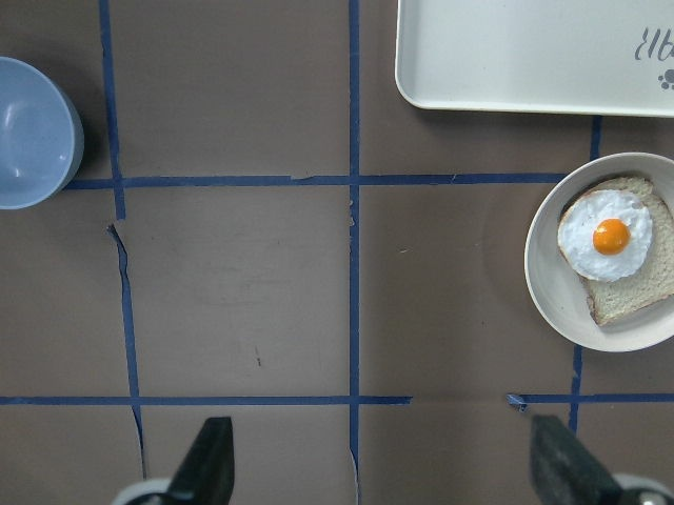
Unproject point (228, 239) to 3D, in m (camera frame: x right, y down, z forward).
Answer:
(-0.117, -0.013, 0.502)

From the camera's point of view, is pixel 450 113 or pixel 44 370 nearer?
pixel 450 113

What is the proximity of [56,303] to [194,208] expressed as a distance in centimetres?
18.2

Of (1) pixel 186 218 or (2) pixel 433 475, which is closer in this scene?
(1) pixel 186 218

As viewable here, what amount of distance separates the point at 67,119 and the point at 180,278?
0.594 ft

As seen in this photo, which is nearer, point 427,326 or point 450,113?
point 450,113

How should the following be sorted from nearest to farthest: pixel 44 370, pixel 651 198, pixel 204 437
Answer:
pixel 204 437 < pixel 651 198 < pixel 44 370

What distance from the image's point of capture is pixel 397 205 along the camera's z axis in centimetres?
49.6

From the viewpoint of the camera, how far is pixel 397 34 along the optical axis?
1.496ft

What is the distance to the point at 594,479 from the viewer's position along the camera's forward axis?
11.1cm

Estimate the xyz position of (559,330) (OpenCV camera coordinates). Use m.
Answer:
(0.219, 0.080, 0.489)

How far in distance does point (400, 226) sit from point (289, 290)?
13.4 cm

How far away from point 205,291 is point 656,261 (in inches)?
18.12

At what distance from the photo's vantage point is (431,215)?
0.497 meters

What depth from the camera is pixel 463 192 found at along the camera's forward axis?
493 millimetres

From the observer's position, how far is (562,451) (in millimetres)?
124

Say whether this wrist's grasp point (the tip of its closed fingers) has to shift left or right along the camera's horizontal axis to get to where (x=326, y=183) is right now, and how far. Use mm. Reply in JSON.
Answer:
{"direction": "left", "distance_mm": 27}

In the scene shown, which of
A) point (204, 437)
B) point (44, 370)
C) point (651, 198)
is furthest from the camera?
point (44, 370)

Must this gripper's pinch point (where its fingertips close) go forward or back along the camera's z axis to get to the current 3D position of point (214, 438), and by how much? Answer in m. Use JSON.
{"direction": "back", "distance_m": 0.029}

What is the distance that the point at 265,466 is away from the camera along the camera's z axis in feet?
1.791

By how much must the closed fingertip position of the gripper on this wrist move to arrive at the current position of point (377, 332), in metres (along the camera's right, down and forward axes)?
(0.026, 0.028, 0.358)

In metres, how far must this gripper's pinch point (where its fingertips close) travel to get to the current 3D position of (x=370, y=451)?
0.416

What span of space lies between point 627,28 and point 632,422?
1.352ft

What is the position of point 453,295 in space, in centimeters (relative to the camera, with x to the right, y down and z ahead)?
(11.7, 4.6, 51.2)

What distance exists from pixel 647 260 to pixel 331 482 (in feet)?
1.346

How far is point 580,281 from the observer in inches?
19.83

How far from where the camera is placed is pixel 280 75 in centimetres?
47.4
